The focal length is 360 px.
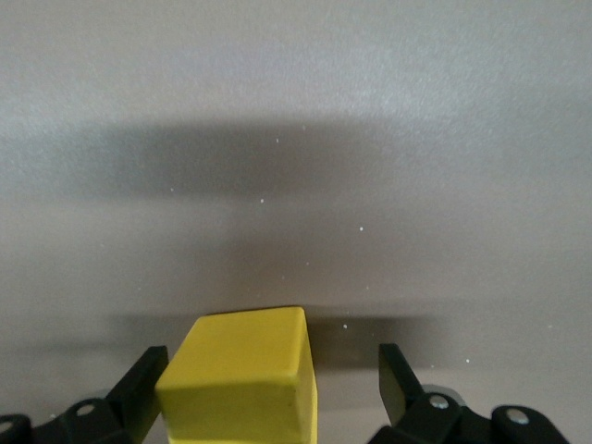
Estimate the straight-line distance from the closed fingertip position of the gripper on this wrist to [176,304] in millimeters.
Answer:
51

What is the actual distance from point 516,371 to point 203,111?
181 millimetres

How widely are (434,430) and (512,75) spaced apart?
0.416ft

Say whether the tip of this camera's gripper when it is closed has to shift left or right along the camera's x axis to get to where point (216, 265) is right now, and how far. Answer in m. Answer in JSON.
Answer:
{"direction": "left", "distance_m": 0.026}

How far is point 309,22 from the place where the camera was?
13.5cm

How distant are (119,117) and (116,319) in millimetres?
94

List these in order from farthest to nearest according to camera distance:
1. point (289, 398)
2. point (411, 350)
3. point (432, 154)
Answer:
1. point (411, 350)
2. point (432, 154)
3. point (289, 398)

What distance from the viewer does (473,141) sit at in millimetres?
141

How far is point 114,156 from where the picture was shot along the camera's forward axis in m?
0.152

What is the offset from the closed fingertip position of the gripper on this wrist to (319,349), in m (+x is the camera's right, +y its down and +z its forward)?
(0.021, -0.001, 0.004)

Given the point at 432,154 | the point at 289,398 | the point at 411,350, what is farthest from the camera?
the point at 411,350

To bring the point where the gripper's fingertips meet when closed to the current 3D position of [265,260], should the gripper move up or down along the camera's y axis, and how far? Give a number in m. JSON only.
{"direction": "up", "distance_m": 0.043}

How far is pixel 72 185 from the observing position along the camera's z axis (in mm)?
156

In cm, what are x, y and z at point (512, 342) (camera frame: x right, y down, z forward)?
(9.7, 5.4, 16.1)

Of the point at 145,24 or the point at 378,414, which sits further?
the point at 378,414

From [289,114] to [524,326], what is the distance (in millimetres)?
139

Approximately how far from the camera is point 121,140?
15.0cm

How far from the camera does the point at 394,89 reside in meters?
0.139

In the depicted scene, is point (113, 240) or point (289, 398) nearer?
point (289, 398)

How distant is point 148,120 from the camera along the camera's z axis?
0.484 feet

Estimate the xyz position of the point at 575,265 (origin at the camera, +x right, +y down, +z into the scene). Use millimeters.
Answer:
(118, 18, 150)

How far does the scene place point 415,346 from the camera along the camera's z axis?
16.4 centimetres

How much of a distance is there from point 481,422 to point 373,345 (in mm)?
65

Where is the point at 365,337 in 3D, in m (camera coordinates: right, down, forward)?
(0.031, 0.052, 0.165)

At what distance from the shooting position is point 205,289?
16.4 cm
